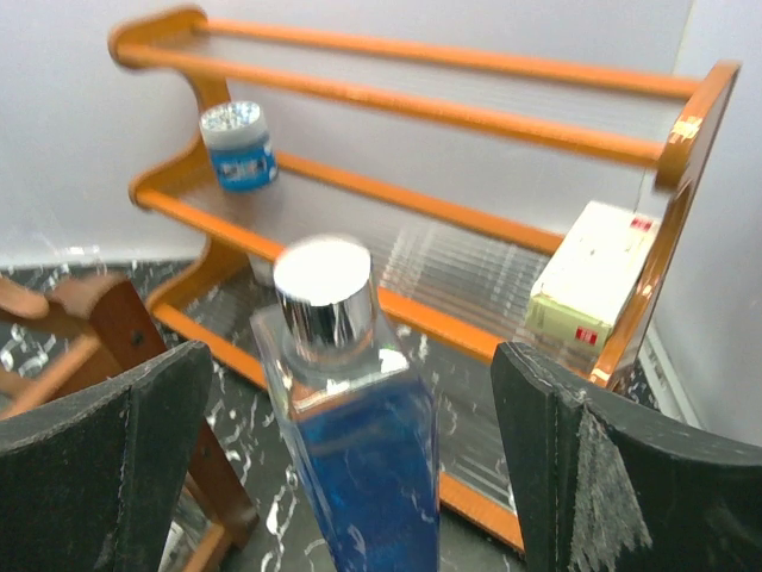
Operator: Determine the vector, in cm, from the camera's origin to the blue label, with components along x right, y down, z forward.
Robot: [-13.6, -12.5, 51.6]
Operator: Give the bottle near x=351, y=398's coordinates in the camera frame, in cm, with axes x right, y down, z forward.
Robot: [-1.0, 3.9, 18.7]
